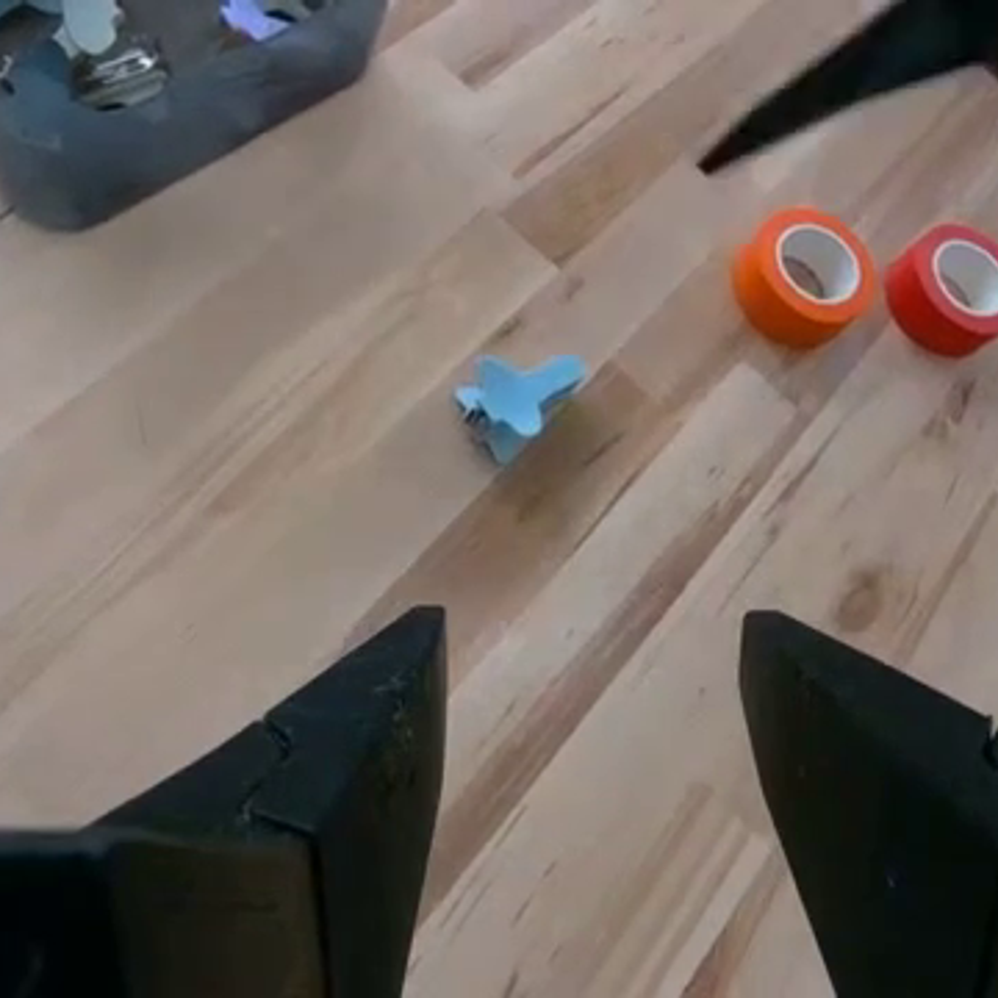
Question: Find the distance between the red tape roll at <955, 289> and the camera.
Answer: Approx. 17.7 inches

Question: sideways offset the red tape roll at <955, 289> vs gripper
Answer: Right 8.3 inches

Question: Based on the wrist camera, what up or down move of the end effector aligns it with the red tape roll at <955, 289>?
Answer: Up 0.2 inches

